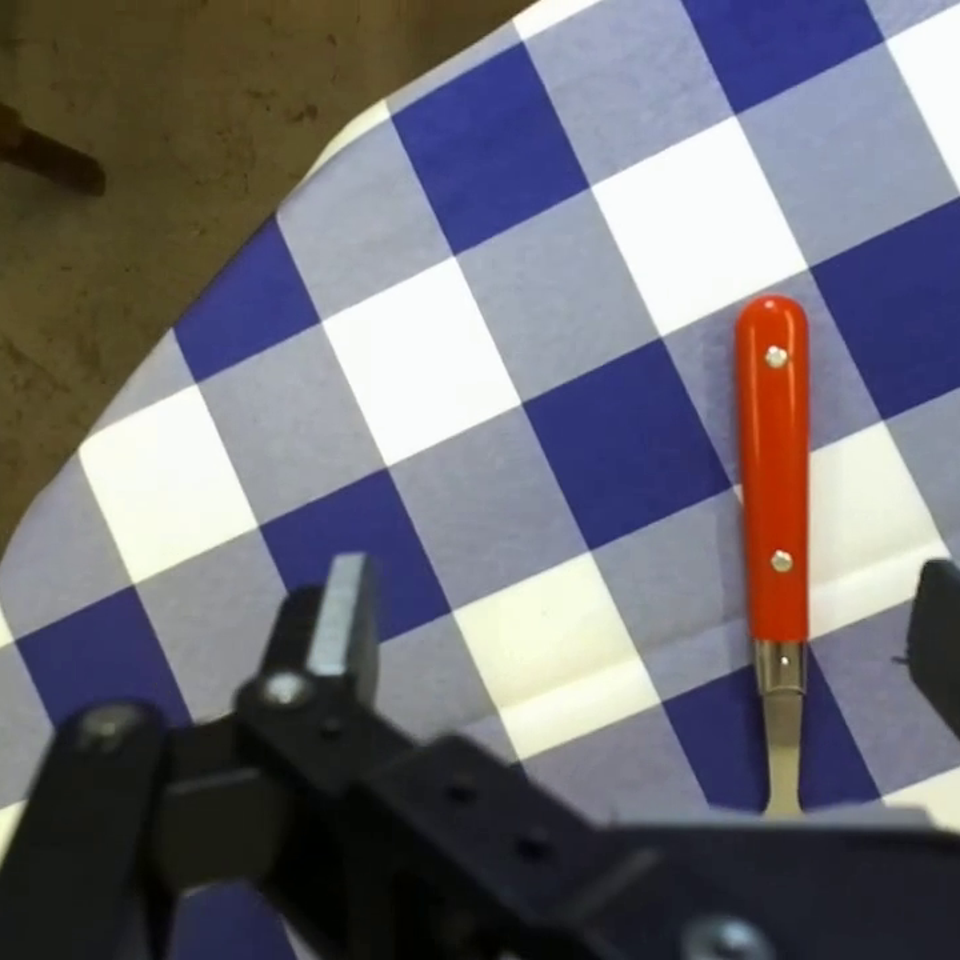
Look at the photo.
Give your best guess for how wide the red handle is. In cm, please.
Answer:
1.6
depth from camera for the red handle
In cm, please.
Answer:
24.0
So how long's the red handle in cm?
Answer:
8.6
